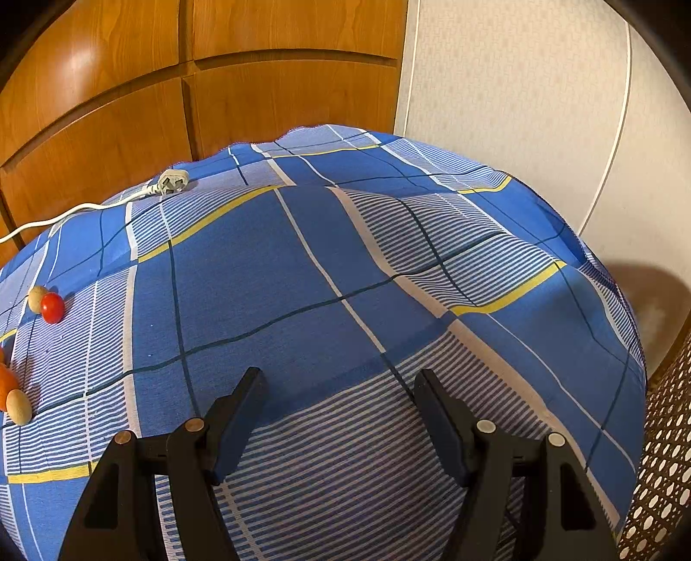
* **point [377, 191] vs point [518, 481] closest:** point [518, 481]
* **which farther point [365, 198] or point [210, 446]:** point [365, 198]
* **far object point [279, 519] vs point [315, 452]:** point [315, 452]
